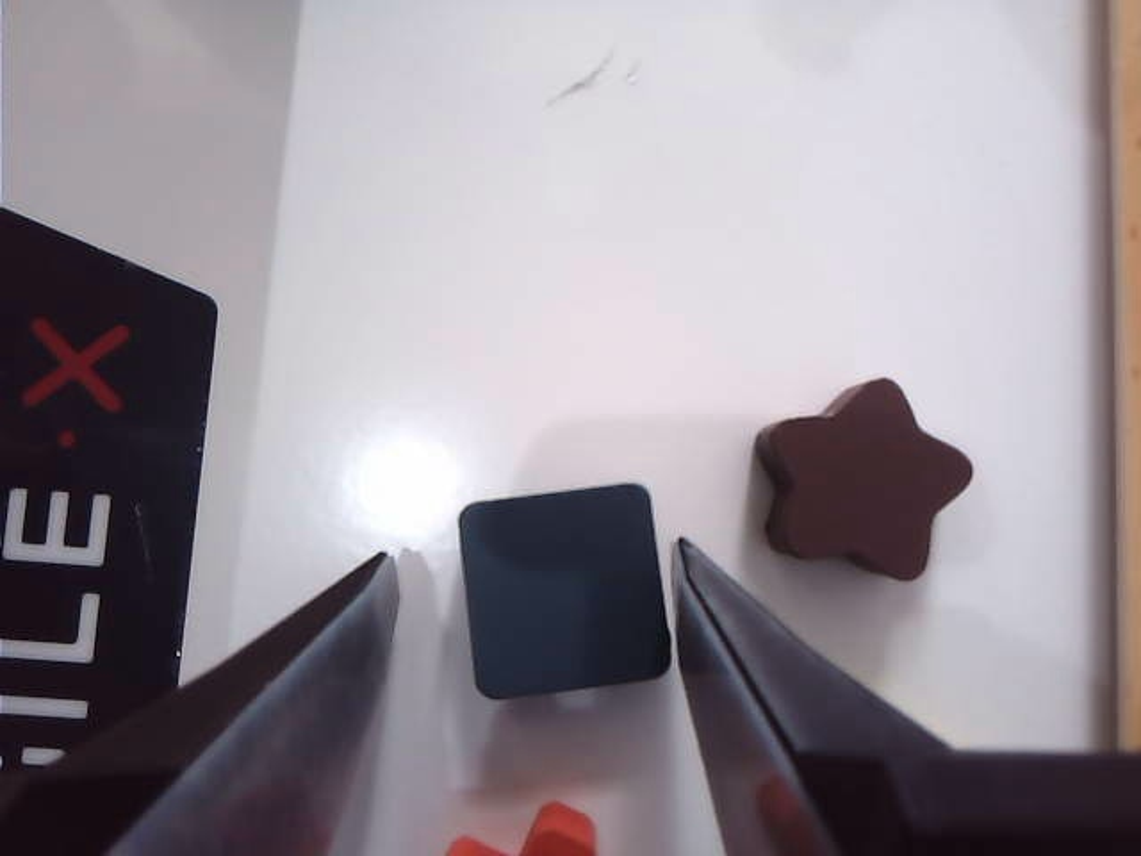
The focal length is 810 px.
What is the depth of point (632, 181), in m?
0.15
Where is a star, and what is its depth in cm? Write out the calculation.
Location: (861, 480)
Edge pixels: (757, 449), (959, 493)
Size in pixels = √((959 − 757)² + (493 − 449)²) = 207 px
Real size ≈ 3.2 cm
Distance = focal length × real size ÷ size in pixels = 810 × 3.2 ÷ 207 = 12.5 cm
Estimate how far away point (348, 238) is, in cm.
14.9
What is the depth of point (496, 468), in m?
0.14
